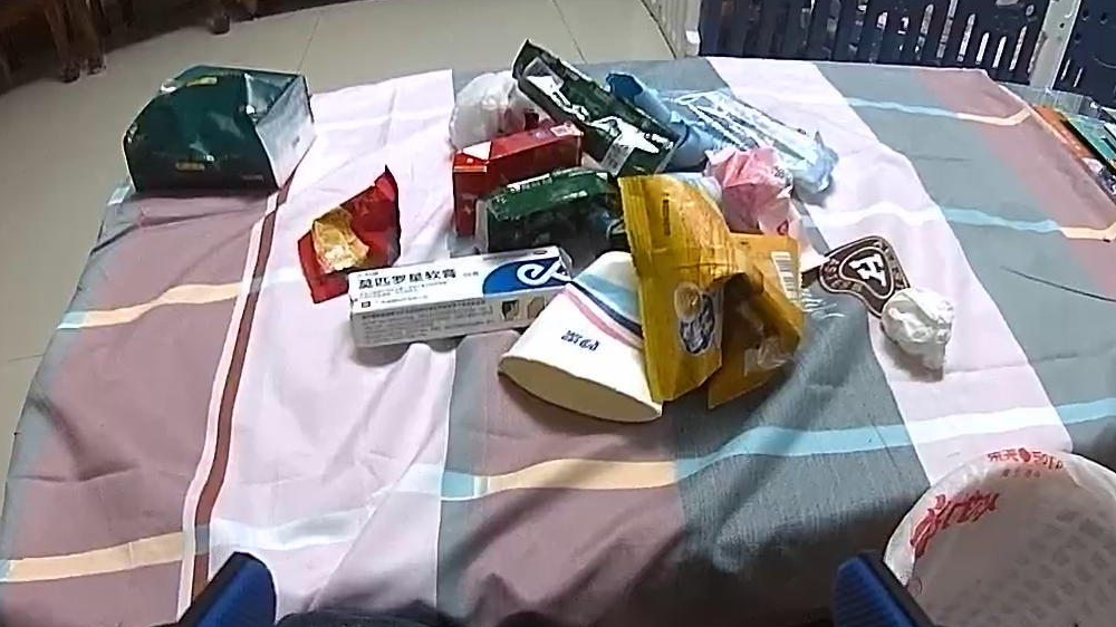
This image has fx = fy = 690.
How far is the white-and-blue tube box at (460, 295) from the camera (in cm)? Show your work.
True size ≈ 5.0 cm
Edge pixels: (455, 258), (466, 336)
Apparent size = √((466 − 455)² + (336 − 258)²) = 79 px
Distance from the camera = focal length × true size / apparent size = 690 × 5.0 / 79 = 43.7 cm
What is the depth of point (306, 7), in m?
2.103
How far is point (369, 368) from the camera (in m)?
0.395
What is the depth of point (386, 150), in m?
0.554
